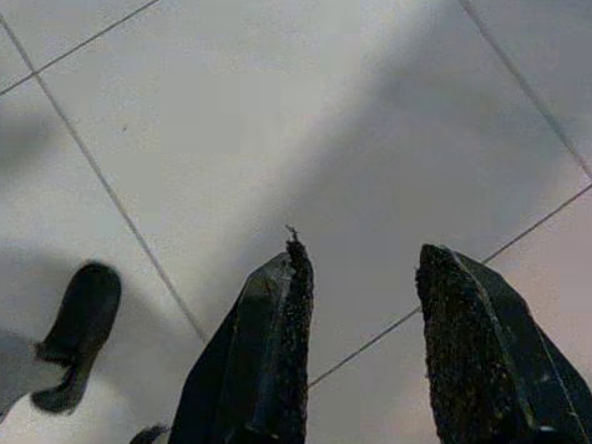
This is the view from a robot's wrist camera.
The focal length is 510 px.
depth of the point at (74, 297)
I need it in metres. roughly 0.661 m
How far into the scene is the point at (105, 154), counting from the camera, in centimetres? roughly 71.3 cm
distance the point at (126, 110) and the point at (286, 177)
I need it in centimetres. roughly 24.7 cm
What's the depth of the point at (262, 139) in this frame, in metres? roughly 0.718 m
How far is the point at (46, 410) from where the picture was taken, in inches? roughly 25.0 in
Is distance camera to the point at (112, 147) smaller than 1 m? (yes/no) yes
